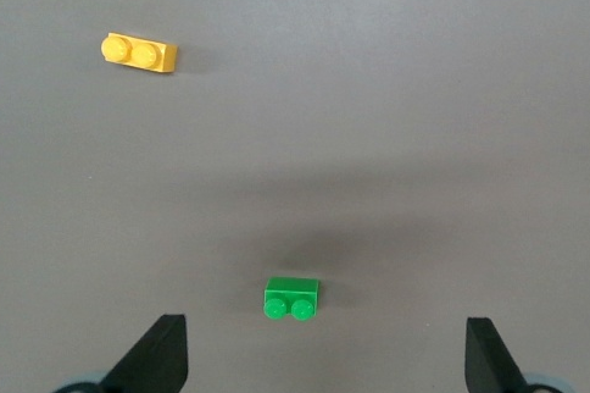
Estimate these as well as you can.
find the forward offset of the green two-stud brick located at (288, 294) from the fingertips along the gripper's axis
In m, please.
0.387 m
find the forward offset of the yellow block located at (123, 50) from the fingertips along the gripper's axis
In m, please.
0.350 m
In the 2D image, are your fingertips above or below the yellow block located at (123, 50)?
below
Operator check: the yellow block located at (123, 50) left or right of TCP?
left
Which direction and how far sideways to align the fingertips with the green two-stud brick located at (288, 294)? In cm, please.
7.4 cm to the left
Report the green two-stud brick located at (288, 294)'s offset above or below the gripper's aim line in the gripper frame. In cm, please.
14.7 cm down
